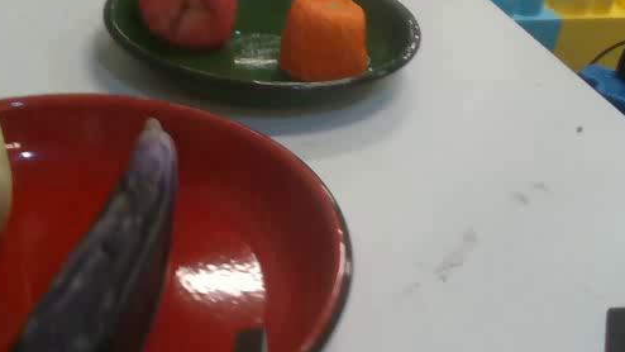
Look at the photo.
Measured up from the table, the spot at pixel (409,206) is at 0.0 inches.
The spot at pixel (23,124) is 1.0 inches above the table.
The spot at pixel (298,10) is 1.8 inches above the table.
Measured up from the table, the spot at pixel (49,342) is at 1.6 inches.
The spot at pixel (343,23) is 1.8 inches above the table.
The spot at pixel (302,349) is 1.3 inches above the table.
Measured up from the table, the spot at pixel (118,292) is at 1.5 inches.
